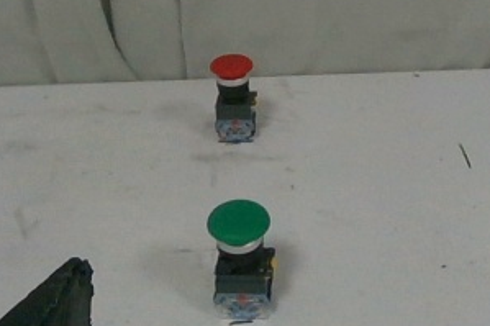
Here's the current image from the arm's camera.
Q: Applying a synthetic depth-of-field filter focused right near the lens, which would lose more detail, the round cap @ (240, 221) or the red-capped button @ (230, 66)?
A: the red-capped button
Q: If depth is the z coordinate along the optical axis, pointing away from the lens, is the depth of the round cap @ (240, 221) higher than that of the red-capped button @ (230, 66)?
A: no
